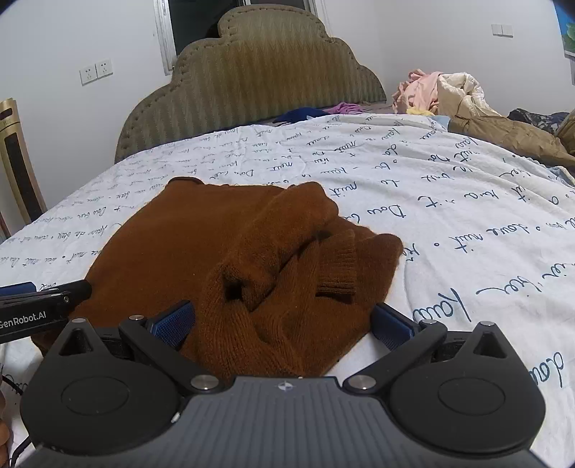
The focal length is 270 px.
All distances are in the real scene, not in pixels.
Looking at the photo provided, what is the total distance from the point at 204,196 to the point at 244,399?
10.18 inches

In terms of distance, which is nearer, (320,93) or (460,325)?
(460,325)

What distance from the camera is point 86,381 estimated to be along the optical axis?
45 millimetres

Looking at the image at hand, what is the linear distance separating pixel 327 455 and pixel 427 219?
0.232 meters

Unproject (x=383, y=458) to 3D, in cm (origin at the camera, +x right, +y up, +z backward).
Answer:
(1.7, -3.9, -3.3)

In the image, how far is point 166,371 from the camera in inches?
2.30

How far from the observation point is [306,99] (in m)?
1.605

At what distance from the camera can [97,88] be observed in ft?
3.032

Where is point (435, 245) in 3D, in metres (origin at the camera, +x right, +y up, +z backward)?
(0.121, -0.004, -0.191)

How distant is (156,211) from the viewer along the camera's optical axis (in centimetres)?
26.0

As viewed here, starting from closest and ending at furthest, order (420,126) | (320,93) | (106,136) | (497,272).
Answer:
(497,272), (420,126), (106,136), (320,93)

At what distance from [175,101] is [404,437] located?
147.5cm

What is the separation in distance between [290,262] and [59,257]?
345 mm

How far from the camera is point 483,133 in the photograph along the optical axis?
0.364 metres

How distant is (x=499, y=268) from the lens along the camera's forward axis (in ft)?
0.492

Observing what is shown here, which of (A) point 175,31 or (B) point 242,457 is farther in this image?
(A) point 175,31

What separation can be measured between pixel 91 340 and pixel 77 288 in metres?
0.123

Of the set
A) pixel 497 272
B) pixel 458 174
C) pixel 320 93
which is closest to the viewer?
pixel 497 272

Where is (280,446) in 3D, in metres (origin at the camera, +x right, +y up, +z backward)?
(-0.001, -0.037, -0.038)

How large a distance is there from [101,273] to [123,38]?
1450 mm

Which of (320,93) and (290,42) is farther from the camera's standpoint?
(320,93)

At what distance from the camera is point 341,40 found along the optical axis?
1.585 m

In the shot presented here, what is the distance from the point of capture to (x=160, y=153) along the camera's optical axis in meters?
0.697
